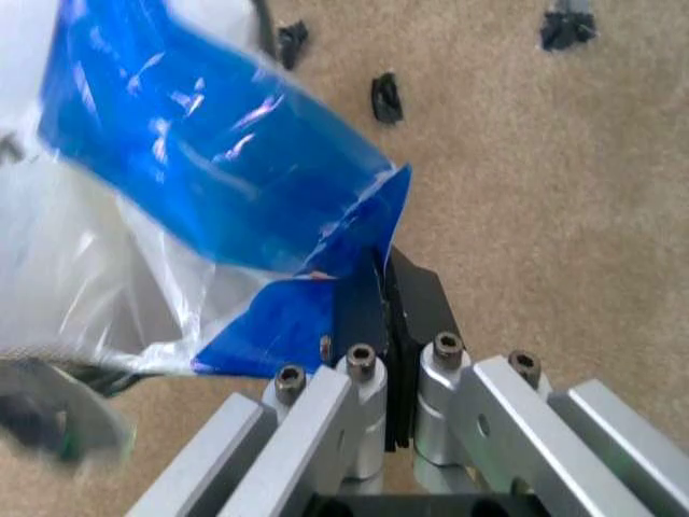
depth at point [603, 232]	36.4 cm
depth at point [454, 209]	40.8 cm
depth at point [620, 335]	34.3 cm
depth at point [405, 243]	41.5 cm
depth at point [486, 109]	42.0 cm
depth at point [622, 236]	35.9 cm
